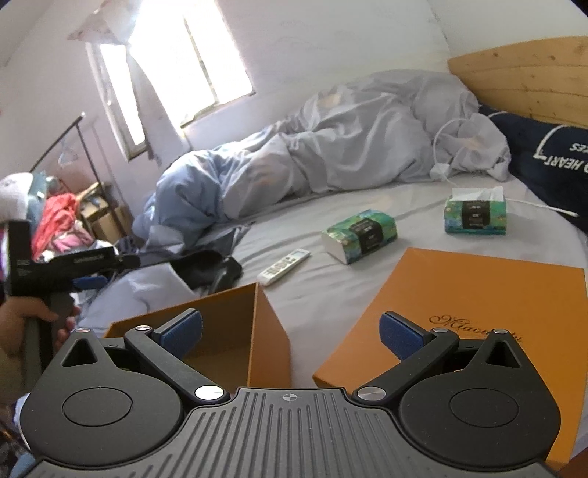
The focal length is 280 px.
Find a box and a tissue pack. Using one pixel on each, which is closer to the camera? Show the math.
Box: at (468, 294), depth ≈ 27.2 cm
Tissue pack: at (370, 229), depth ≈ 50.6 cm
Compare the depths: 27.2 < 50.6
Answer: box
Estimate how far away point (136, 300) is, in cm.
57.9
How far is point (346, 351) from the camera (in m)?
0.283
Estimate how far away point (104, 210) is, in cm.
139.8
